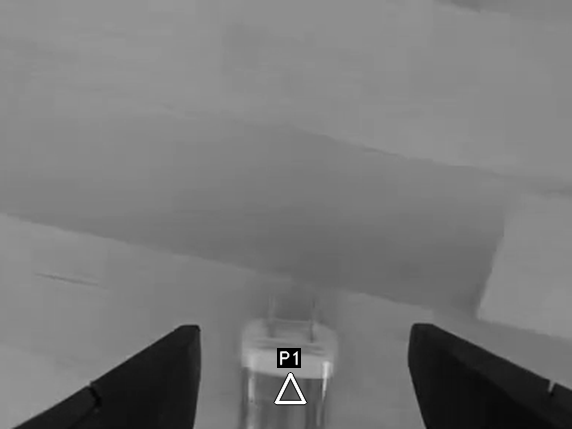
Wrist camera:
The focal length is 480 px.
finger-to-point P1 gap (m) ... 0.044
